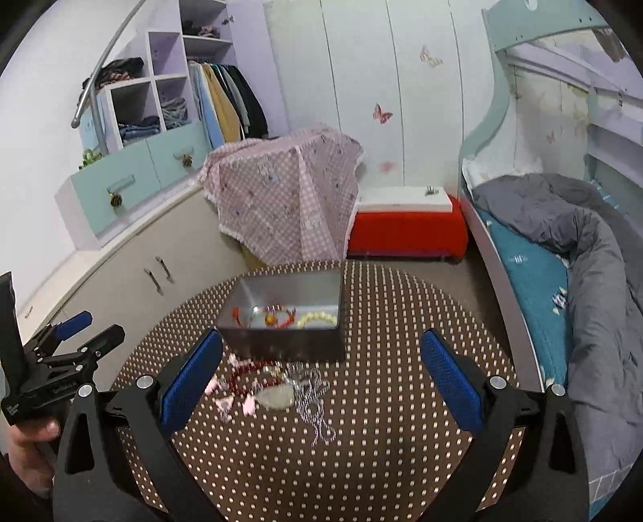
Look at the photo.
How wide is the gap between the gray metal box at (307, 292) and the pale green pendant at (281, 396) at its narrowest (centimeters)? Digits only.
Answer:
3.2
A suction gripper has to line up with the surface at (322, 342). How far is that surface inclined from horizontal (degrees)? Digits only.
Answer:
89
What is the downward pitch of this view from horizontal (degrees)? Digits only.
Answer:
36
